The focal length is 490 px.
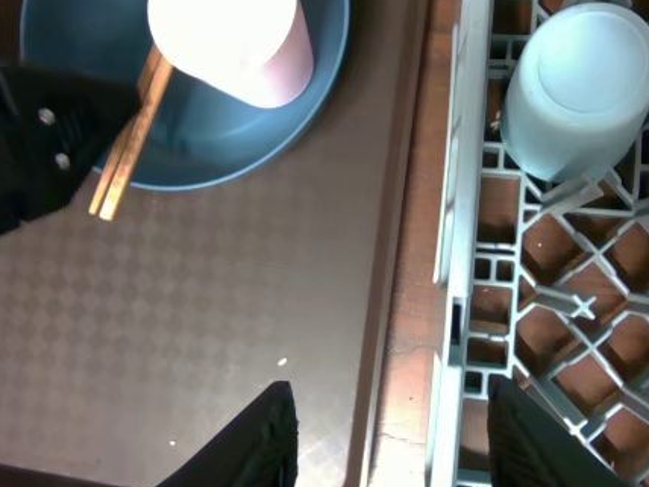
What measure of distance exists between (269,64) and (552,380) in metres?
0.241

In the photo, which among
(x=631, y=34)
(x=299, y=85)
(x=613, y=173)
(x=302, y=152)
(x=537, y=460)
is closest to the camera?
(x=537, y=460)

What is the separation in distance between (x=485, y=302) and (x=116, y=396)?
0.251 metres

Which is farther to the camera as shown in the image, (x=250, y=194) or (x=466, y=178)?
(x=250, y=194)

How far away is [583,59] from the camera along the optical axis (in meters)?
0.193

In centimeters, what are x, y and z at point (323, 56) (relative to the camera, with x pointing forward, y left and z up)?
(29.2, 0.0, 11.1)

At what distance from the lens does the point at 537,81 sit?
0.657 feet

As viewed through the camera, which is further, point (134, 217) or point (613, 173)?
point (134, 217)

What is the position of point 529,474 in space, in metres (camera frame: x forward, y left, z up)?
(0.067, -0.029, -0.033)

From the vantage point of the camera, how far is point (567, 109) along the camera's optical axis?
0.195m

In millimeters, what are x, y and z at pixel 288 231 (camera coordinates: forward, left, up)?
(324, 22, 8)

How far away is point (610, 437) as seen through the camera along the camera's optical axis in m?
0.277

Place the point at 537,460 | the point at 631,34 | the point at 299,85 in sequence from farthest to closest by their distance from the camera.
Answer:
the point at 299,85, the point at 631,34, the point at 537,460

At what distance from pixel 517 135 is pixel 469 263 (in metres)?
0.081

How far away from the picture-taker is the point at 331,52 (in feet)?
0.924

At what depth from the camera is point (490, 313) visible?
0.959ft

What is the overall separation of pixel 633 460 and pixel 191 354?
281 millimetres

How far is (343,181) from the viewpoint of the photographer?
0.317m

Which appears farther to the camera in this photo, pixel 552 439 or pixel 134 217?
pixel 134 217

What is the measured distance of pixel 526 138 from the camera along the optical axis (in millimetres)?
233

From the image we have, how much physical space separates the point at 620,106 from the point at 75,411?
1.218 feet

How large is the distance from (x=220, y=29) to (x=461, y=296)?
0.173 metres

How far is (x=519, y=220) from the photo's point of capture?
27.8 centimetres
